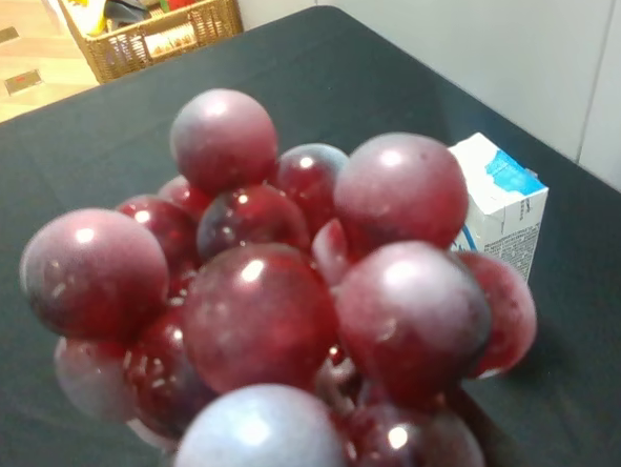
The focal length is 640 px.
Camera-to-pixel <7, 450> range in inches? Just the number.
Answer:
14.9
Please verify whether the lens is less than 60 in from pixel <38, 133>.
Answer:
yes
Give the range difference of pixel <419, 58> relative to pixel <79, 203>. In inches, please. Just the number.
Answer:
3.9
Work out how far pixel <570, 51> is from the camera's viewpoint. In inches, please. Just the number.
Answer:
18.2
